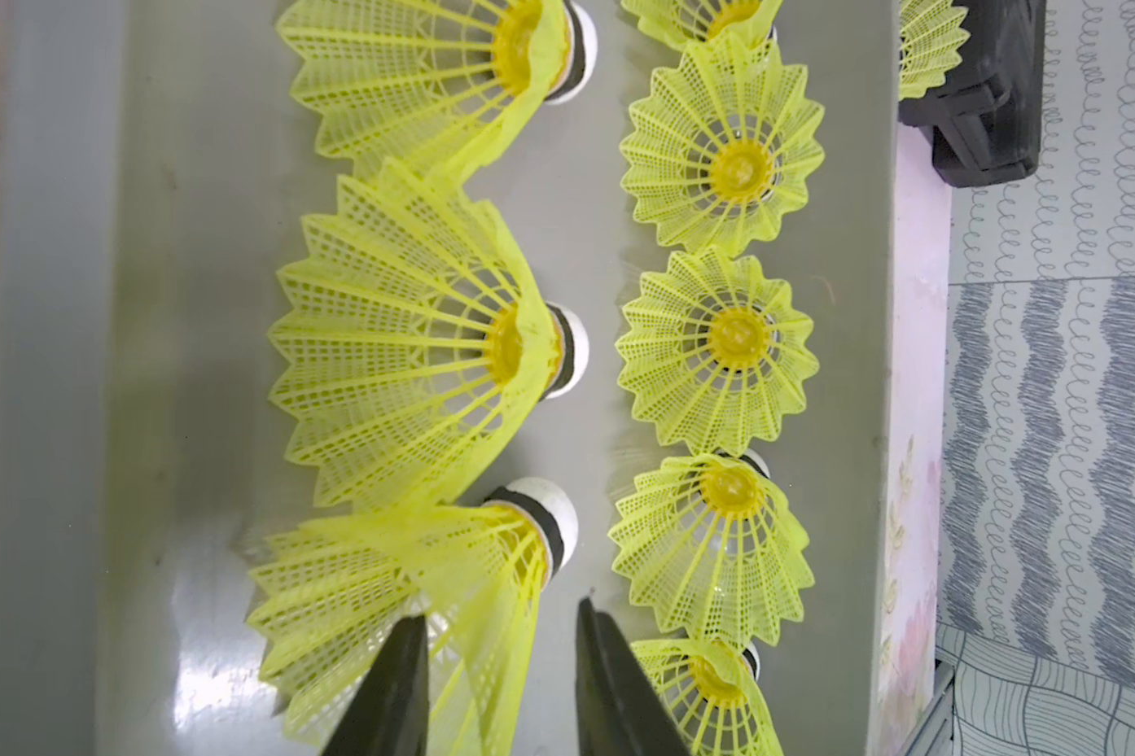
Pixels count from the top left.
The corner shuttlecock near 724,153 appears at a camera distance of 20.9cm.
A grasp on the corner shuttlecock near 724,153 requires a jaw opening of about 6.1cm.
